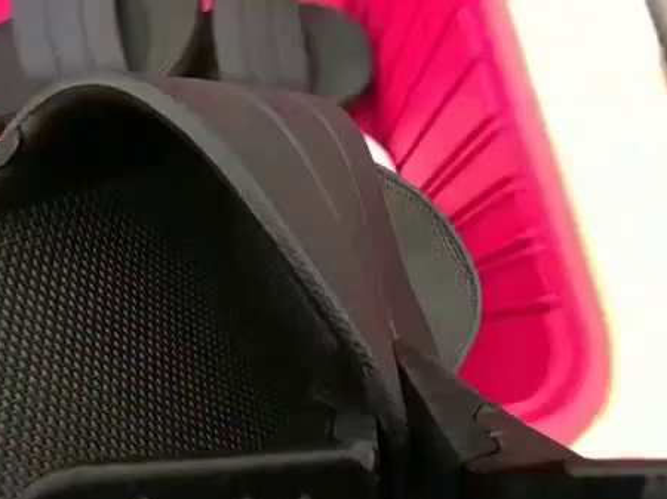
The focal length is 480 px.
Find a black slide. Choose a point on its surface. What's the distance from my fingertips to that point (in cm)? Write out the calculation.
Where the fingertips would meet: at (385, 355), depth ≈ 11.0 cm
Black slide: at (292, 46), depth ≈ 35.9 cm
Forward = object depth - fingertip depth = 35.9 - 11.0 = 24.9 cm
Right of the fingertips ≈ -4.6 cm
Down from the fingertips ≈ -18.8 cm
Total distance = √(forward² + right² + down²) = √(24.9² + (-4.6)² + (-18.8)²) = 31.5 cm
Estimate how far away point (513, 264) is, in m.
0.26
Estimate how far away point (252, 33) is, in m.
0.35
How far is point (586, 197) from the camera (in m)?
0.44
